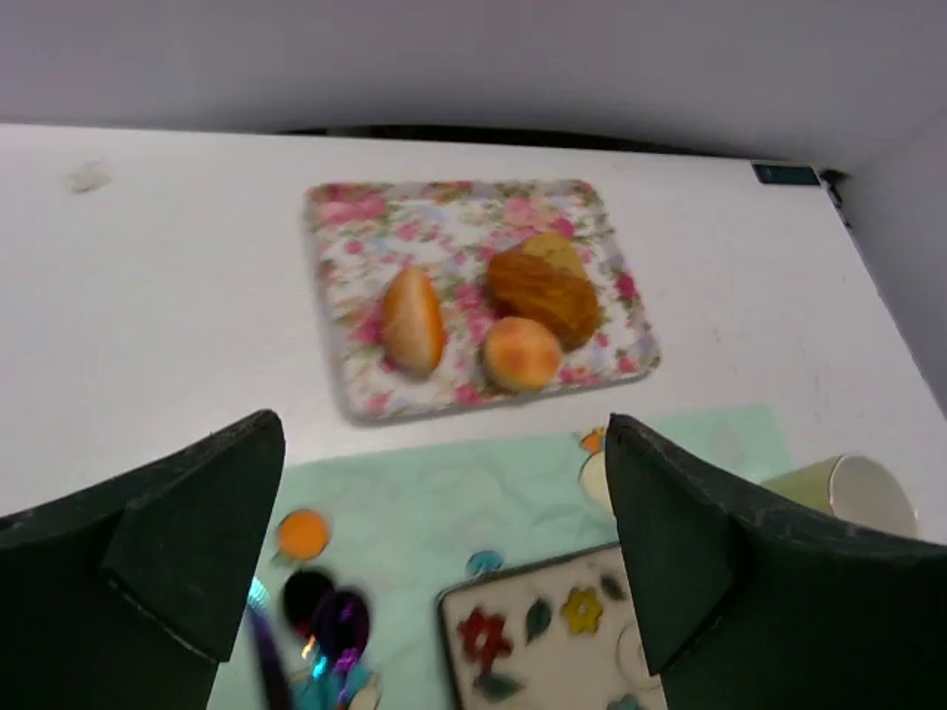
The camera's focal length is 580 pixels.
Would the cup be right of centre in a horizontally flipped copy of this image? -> no
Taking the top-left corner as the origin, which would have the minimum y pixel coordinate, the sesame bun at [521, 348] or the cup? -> the sesame bun
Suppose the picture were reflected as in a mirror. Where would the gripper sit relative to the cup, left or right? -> right
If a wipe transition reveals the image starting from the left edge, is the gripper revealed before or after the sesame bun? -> before
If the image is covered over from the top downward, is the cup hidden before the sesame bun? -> no
